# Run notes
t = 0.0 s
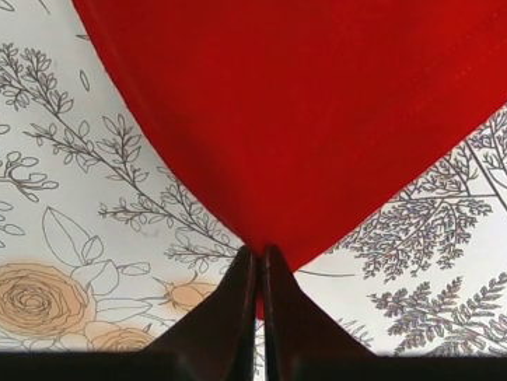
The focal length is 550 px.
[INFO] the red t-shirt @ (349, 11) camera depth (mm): 134
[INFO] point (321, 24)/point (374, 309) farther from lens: point (374, 309)
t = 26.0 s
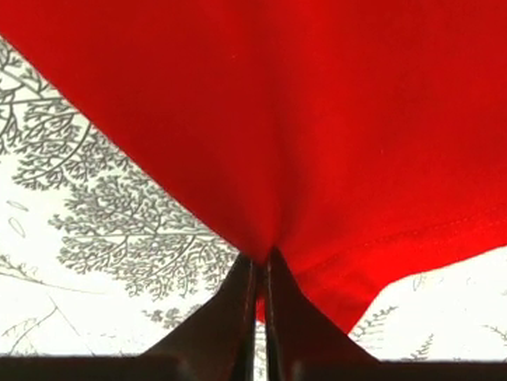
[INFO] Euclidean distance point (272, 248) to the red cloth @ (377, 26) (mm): 61
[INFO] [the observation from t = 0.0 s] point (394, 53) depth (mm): 142
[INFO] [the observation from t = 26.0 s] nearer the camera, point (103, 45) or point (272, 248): point (103, 45)
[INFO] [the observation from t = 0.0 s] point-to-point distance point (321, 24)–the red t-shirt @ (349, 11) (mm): 7
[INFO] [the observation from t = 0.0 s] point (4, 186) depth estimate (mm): 163
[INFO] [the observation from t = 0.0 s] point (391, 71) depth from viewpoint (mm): 145
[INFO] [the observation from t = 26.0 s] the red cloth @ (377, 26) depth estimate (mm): 109
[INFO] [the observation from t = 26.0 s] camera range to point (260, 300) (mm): 110
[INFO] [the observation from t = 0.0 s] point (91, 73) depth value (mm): 142
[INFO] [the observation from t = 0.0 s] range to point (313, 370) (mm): 34
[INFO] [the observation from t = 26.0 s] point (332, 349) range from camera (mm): 81
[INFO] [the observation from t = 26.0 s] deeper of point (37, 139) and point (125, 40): point (37, 139)
